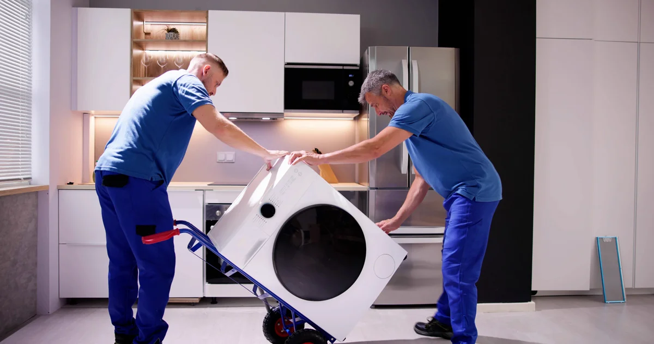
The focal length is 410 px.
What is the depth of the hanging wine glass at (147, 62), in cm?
313.5
